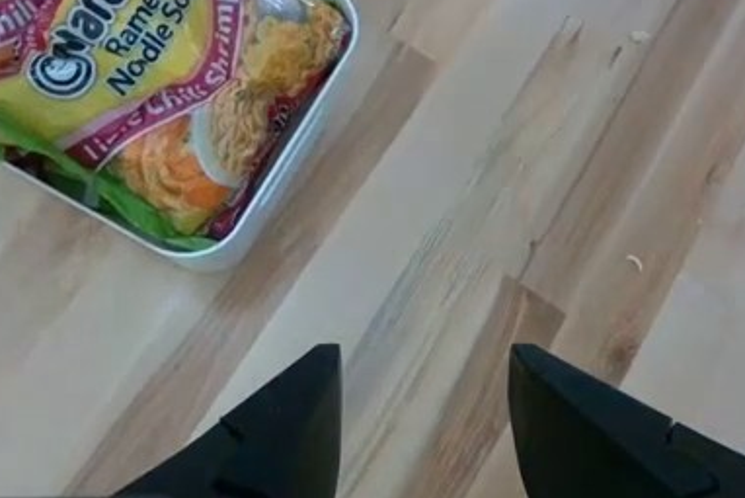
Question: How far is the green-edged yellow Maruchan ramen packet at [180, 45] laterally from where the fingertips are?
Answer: Left 84 mm

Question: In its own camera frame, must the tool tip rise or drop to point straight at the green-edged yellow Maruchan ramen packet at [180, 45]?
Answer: Up

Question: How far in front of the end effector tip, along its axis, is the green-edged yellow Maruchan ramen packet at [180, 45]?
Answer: 164 mm

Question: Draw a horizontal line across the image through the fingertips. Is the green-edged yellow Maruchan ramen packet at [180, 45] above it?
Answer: Yes

